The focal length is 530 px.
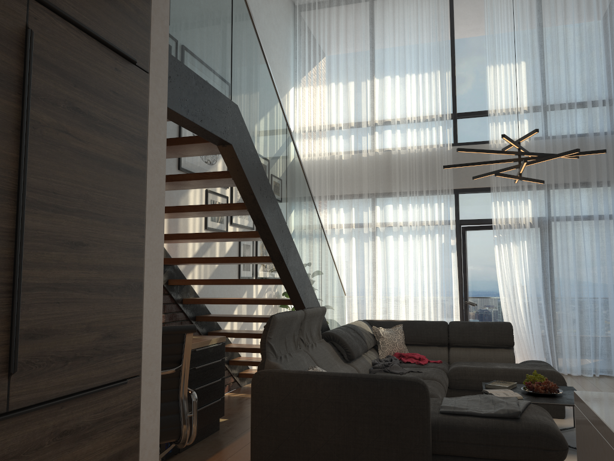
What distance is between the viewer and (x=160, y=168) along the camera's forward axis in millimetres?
2128

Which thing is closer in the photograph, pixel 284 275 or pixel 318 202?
pixel 284 275

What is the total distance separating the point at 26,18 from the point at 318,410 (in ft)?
8.00

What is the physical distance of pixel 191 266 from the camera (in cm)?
508

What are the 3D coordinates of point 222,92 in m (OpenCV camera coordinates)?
(-0.50, -0.82, 3.17)

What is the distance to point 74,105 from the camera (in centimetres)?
167

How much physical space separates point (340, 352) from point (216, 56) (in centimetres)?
267

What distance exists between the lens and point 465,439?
9.67ft

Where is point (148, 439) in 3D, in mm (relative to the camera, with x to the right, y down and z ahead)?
(-595, 781, 1994)

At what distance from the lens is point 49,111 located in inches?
61.7

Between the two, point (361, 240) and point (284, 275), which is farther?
point (361, 240)

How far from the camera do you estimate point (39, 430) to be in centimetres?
150

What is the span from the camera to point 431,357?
18.2 feet

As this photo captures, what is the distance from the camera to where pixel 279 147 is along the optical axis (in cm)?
412

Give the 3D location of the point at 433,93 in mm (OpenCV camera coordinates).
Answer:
(1799, -1935, 7543)

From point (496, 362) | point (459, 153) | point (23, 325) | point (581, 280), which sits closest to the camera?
point (23, 325)

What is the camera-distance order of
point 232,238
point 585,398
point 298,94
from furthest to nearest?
point 298,94
point 232,238
point 585,398

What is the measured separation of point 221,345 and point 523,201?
185 inches

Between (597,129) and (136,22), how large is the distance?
21.5ft

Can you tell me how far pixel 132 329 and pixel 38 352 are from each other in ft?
1.44

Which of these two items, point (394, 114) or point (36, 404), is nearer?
point (36, 404)

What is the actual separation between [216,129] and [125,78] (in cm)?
107

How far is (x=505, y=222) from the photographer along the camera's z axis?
7056mm
